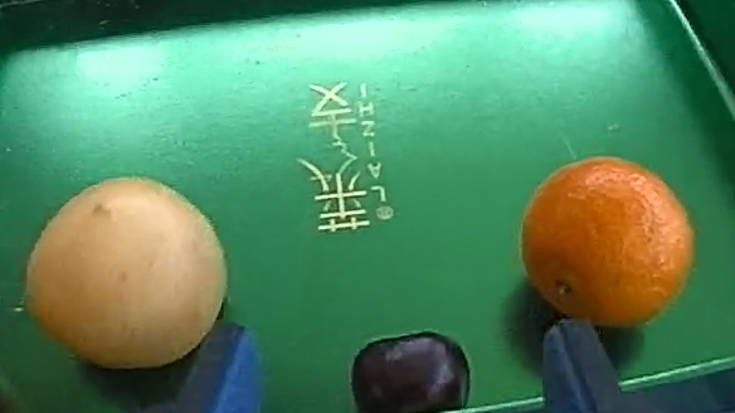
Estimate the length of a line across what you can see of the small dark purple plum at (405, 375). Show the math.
Real span ≈ 2.8 cm
Edge pixels: (352, 382), (468, 367)
Apparent span = √((468 − 352)² + (382 − 367)²) = 117 px
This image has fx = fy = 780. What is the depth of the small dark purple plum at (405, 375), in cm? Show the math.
Depth = focal length × real span ÷ apparent span = 780 × 2.8 ÷ 117 = 18.7 cm
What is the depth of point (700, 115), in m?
0.26
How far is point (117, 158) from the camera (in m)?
0.25
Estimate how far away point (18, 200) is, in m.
0.23
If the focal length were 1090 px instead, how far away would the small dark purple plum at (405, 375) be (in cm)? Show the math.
Depth = focal length × real span ÷ apparent span = 1090 × 2.8 ÷ 117 = 26.1 cm
